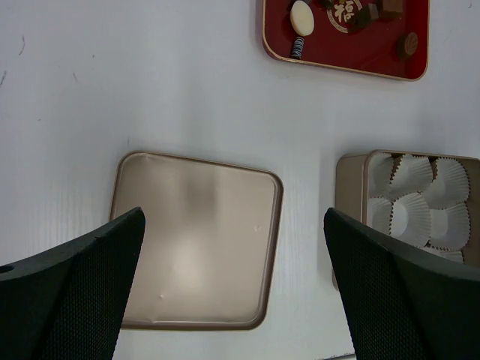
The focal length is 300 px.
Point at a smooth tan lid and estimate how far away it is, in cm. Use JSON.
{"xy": [204, 273], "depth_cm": 33.2}
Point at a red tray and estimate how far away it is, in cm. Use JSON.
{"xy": [367, 50], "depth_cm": 39.1}
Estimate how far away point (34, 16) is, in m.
0.29
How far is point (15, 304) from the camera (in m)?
0.06
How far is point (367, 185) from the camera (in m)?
0.33
